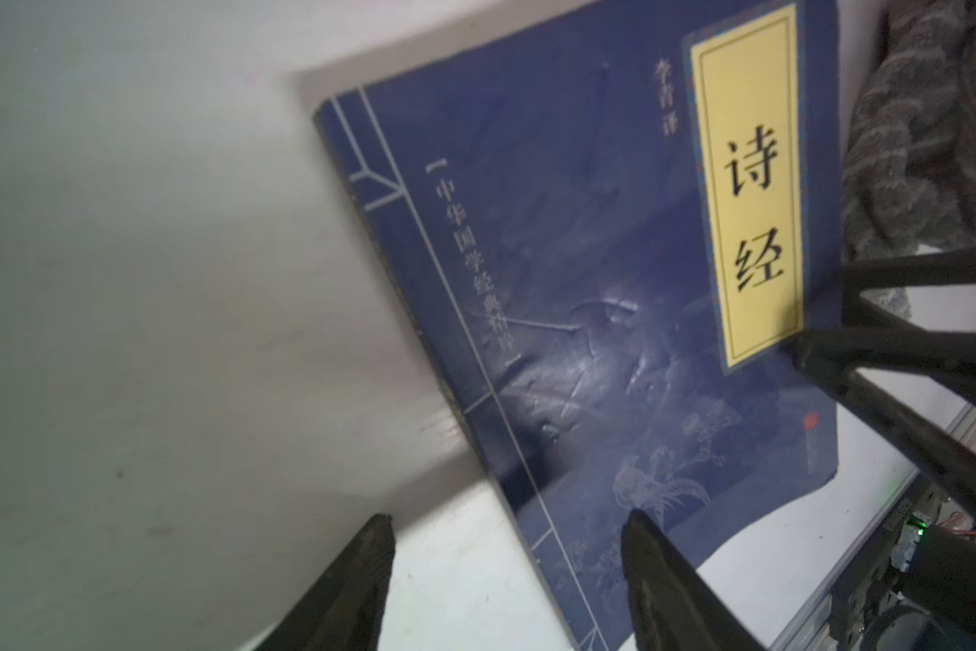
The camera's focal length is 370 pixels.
1. Measured only along the gripper's pointing direction, how far away from the fingertips is the grey striped cloth @ (926, 142)?
a: 0.122m b: 0.233m
a
2. Is the grey striped cloth @ (926, 142) left or right of the gripper, and by how much?
a: right: 0.191m b: left: 0.191m
a
3. wrist camera vertical offset from the gripper's centerline to the grey striped cloth @ (926, 142)
a: down: 0.081m b: up: 0.081m
b
